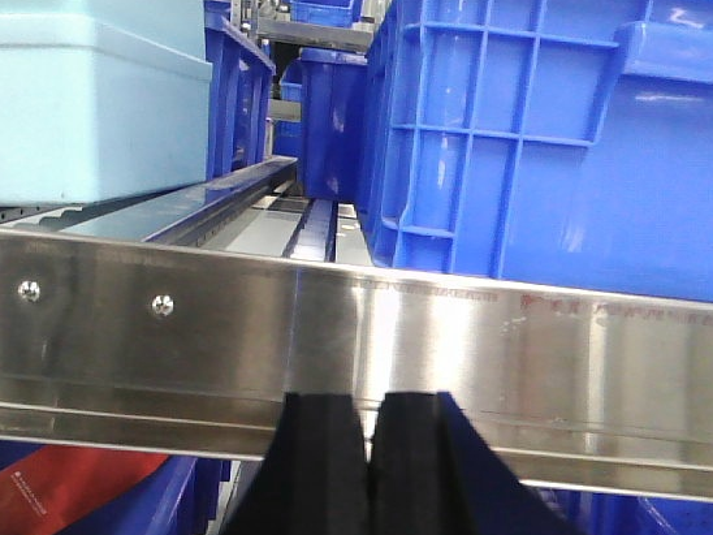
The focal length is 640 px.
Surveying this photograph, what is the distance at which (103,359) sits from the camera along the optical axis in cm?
26.9

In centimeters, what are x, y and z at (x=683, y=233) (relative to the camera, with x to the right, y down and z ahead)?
(17.3, -1.8, 34.2)

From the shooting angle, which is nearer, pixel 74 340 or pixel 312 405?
pixel 312 405

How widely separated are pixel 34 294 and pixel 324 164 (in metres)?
0.516

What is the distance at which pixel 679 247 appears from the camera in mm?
344

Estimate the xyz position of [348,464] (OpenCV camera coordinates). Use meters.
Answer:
(-0.001, 0.028, 0.092)

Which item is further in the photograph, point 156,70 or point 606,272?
point 156,70

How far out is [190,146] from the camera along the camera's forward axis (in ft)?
1.783

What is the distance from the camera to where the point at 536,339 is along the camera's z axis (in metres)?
0.275

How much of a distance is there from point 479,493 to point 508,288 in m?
0.193

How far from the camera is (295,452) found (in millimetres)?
94

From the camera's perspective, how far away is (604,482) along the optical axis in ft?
0.960

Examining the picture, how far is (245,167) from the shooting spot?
0.783 meters

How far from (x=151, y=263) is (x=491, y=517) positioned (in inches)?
8.69

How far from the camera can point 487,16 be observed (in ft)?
1.021

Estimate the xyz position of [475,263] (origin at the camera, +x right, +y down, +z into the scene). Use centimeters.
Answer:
(6.4, -0.2, 34.6)

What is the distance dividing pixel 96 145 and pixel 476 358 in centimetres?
25.8

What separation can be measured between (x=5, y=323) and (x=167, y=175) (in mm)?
250

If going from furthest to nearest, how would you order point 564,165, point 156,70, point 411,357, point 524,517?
point 156,70, point 564,165, point 411,357, point 524,517

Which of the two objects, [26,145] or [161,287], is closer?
[161,287]

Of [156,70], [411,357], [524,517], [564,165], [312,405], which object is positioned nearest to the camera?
[524,517]

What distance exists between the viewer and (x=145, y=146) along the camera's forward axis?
0.450m

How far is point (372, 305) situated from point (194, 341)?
75 millimetres
